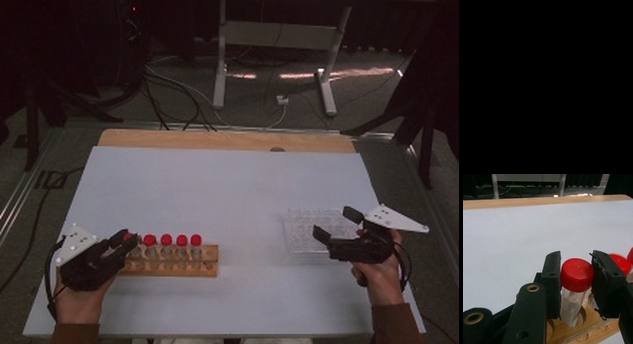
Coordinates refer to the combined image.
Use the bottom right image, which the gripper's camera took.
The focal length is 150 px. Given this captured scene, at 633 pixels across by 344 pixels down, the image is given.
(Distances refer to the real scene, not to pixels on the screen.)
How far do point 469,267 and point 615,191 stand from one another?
1.595m

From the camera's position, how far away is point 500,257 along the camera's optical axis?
0.285 metres

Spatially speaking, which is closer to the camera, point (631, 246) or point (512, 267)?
point (512, 267)

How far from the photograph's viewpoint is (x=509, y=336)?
0.157 feet

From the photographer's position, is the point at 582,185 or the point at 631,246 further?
the point at 582,185

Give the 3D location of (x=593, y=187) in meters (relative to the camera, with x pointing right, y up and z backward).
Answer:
(0.779, 1.226, -2.548)

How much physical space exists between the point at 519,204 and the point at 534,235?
0.627 feet

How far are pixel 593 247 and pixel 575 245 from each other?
0.140 ft

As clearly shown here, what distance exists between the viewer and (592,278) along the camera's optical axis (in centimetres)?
9.0

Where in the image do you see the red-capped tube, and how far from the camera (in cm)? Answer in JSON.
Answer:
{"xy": [575, 289], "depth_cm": 9.0}

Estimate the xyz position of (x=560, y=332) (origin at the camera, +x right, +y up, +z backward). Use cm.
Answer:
(0.9, -5.4, -11.2)

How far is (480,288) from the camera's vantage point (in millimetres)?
233

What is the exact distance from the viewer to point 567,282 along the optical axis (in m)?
0.090

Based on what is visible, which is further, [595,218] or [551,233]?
[595,218]

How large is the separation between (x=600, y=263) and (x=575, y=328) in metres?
0.058

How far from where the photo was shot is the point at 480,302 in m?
0.217

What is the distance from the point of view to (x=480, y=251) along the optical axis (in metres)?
0.290

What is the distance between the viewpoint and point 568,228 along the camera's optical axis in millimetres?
385
